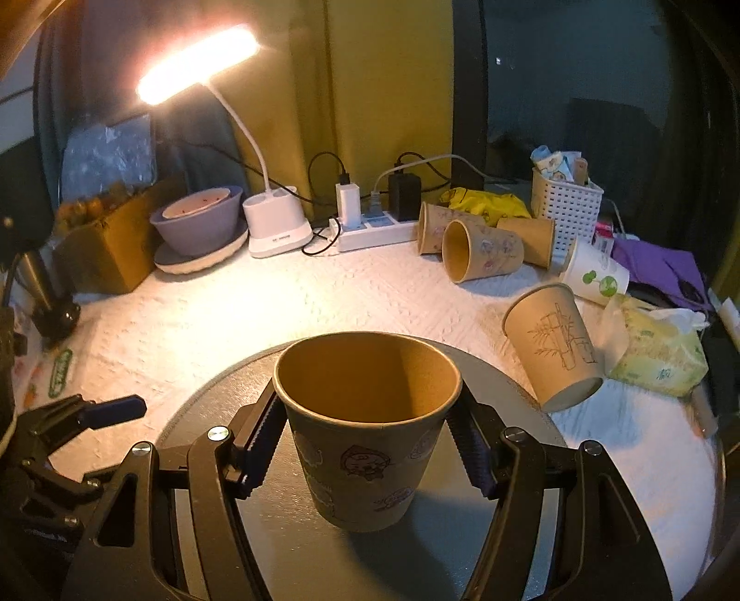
Give me the range from the camera to the brown paper cup near column 365, row 444. Use centimeters. Leave out the unit.

7.9

Depth to the point at column 238, row 497, please. Use centimeters. Leave out the unit.

6.0

Measure how far the point at column 501, row 152 and the brown paper cup near column 365, row 444 are from each other. Use centimeters. Leave out the unit.

55.4

The point at column 459, row 385 — depth (centimeters)? Leave out the unit.

9.5

